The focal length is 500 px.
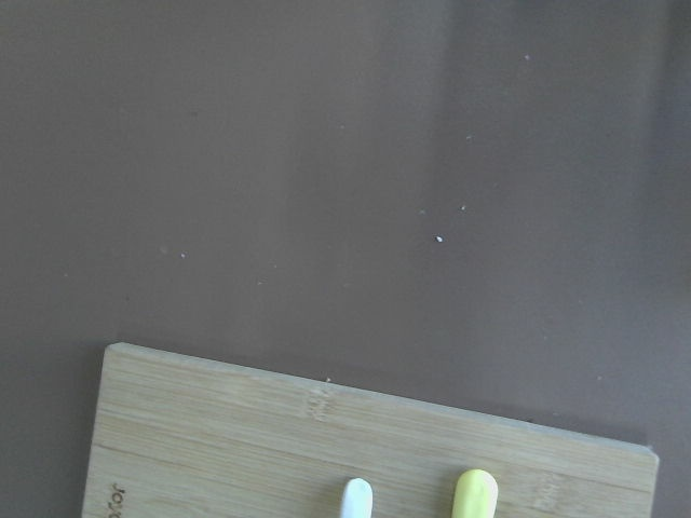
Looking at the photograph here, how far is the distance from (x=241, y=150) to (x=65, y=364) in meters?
0.192

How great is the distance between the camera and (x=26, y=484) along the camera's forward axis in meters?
0.348

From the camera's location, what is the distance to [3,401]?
0.353 meters

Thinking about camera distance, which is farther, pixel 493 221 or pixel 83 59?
pixel 83 59

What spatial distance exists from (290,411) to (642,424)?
202 millimetres

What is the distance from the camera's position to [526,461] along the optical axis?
277 millimetres

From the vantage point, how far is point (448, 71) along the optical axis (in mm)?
304

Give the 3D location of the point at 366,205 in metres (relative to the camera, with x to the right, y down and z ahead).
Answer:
(0.012, -0.032, 0.311)

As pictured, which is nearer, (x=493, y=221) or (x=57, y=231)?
(x=493, y=221)

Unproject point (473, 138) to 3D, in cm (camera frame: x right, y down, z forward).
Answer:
(7.6, -7.2, 30.1)

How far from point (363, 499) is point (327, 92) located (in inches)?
9.64

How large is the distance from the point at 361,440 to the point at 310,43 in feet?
0.814

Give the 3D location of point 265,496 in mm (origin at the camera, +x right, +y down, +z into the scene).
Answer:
(-49, 145, 302)

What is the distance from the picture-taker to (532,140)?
0.296m

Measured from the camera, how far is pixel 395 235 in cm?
30.8

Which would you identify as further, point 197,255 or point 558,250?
point 197,255

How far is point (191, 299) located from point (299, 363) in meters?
0.084

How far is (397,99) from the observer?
309 mm

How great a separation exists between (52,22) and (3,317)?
0.213 meters

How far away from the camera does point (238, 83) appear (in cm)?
32.7

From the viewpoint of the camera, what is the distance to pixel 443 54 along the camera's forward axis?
0.305 m
